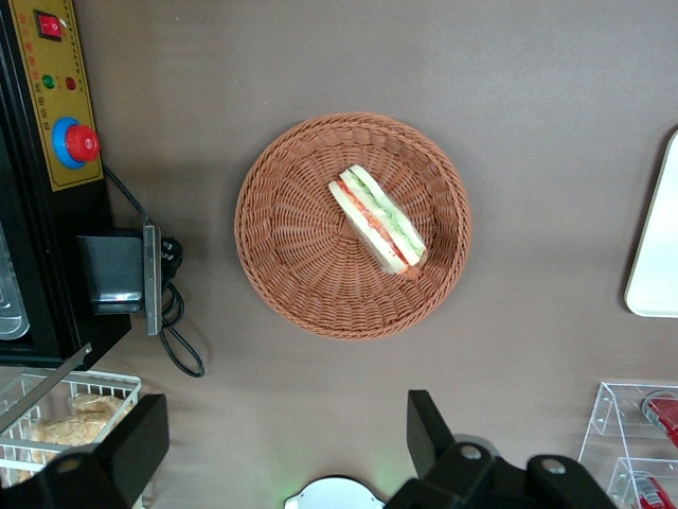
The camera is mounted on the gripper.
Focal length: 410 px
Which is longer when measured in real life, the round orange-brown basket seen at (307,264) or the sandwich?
round orange-brown basket
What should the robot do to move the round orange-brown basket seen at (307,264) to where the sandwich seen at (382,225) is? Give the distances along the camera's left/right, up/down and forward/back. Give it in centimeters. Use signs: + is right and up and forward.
[9.4, 4.5, -10.4]
